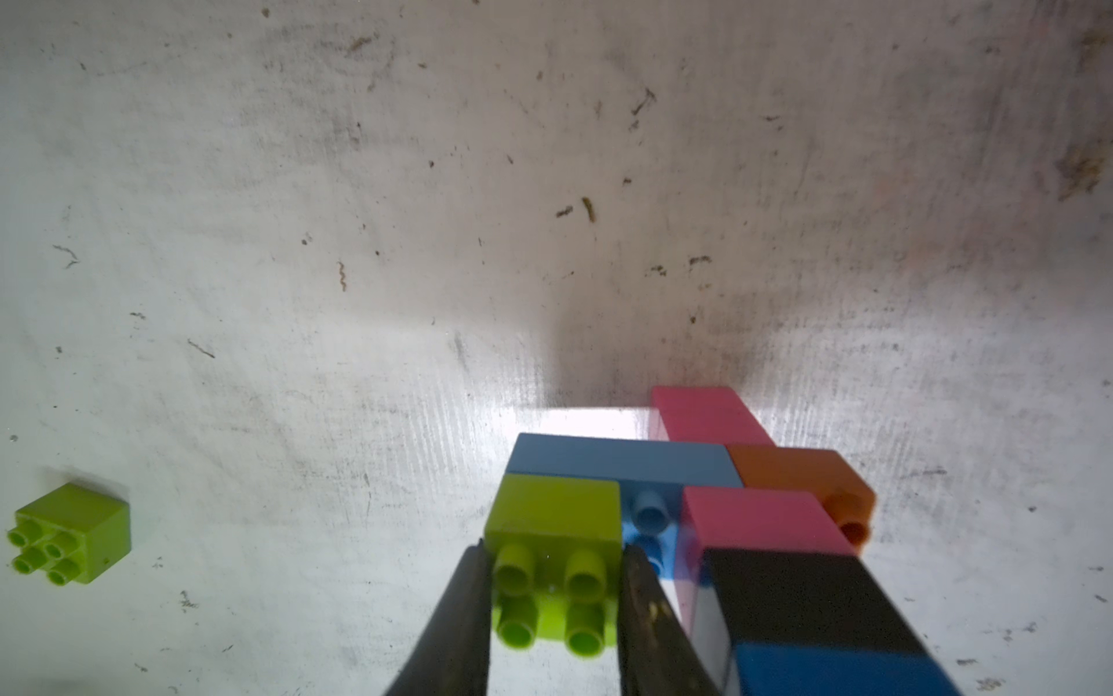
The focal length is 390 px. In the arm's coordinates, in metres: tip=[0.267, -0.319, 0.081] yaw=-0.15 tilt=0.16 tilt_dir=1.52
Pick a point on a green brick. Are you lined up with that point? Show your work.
Green brick: at (555, 517)
Going straight down, the gripper lands at: (554, 566)
Offset right in the image ≈ 0.000 m
Offset up in the image ≈ 0.015 m
Image right, in the arm's axes = (cos(yaw), sin(yaw)) = (cos(-0.15), sin(-0.15)) = (0.989, -0.149)
Image up, in the arm's axes = (-sin(yaw), cos(yaw)) = (0.149, 0.989)
Move = offset right × image right + offset up × image up = 0.000 × (0.989, -0.149) + 0.015 × (0.149, 0.989) = (0.002, 0.015) m
Target = tip + move = (0.267, -0.319) + (0.002, 0.015) = (0.269, -0.304) m
Distance to move = √(0.002² + 0.015²) = 0.015 m
Lined up (within 0.02 m)? 0.015 < 0.02, so yes
